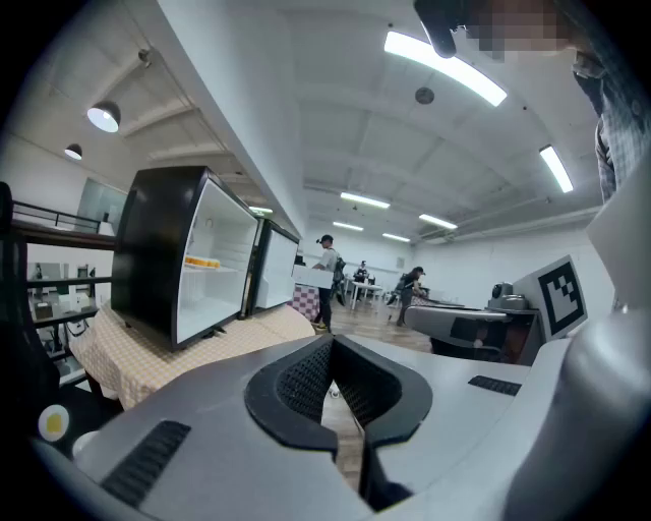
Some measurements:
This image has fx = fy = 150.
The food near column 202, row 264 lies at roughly 41cm from the camera.
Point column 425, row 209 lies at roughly 441cm from the camera.
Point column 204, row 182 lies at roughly 29cm from the camera.
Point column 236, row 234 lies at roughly 64cm from the camera.
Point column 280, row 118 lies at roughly 179cm from the camera.
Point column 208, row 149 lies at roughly 277cm from the camera.
